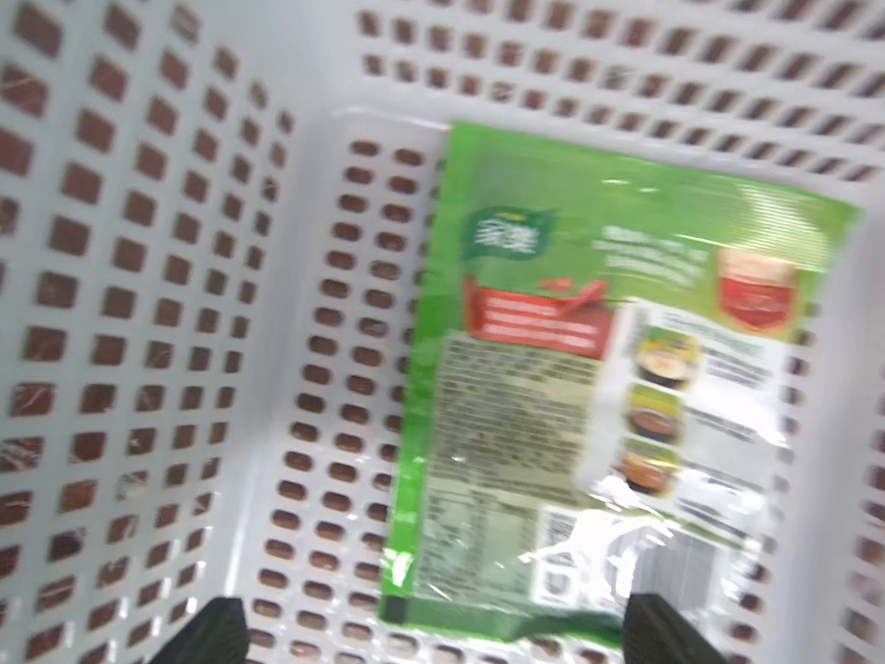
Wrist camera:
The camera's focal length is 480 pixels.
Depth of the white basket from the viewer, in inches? 4.6 inches
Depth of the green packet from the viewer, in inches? 6.0 inches
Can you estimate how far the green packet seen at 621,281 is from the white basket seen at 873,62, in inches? 3.0 inches
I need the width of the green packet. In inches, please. 4.6 inches
